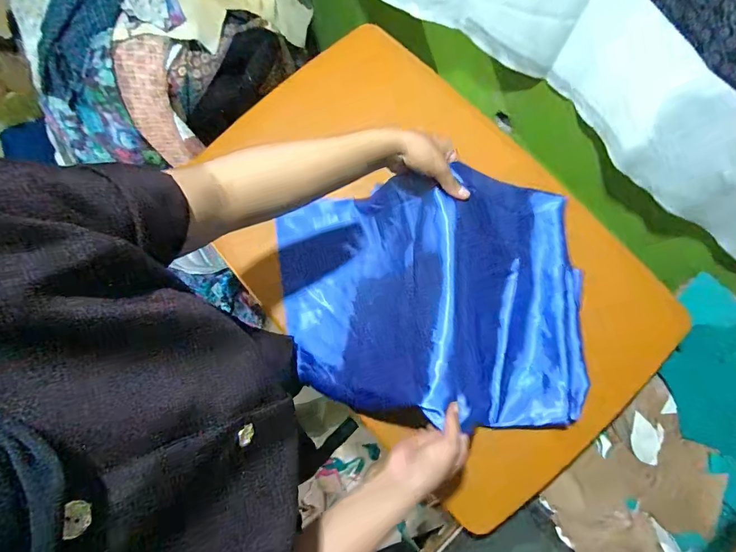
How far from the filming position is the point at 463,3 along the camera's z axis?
31.05 inches

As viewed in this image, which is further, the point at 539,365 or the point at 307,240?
the point at 307,240

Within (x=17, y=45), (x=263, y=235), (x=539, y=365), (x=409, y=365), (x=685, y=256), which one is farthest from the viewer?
(x=17, y=45)

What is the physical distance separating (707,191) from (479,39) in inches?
20.31

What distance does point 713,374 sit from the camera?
2.316 feet

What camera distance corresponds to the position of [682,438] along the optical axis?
685mm

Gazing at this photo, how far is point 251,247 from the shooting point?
0.649m

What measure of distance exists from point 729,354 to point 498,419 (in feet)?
1.549

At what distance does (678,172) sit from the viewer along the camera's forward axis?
677 mm

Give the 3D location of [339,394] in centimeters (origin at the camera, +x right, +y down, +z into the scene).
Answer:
(-4.2, 17.3, 58.8)

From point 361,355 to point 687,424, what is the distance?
583 mm

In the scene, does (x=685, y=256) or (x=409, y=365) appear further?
(x=685, y=256)

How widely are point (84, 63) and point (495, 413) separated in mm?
1014

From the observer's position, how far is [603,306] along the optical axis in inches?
23.97

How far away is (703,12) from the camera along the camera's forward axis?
0.515m

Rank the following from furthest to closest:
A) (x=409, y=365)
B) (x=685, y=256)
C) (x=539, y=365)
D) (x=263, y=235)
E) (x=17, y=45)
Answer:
(x=17, y=45), (x=685, y=256), (x=263, y=235), (x=539, y=365), (x=409, y=365)

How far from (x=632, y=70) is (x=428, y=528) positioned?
4.084ft

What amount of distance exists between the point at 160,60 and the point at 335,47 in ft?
1.269

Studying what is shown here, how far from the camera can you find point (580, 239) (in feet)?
2.061

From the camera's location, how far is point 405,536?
1.220m

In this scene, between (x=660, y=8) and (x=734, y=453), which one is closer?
(x=660, y=8)

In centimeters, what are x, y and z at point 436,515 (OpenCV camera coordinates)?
(20.0, 70.0, 117.4)

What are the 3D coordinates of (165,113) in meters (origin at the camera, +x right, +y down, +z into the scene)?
(-0.443, -0.356, 0.881)
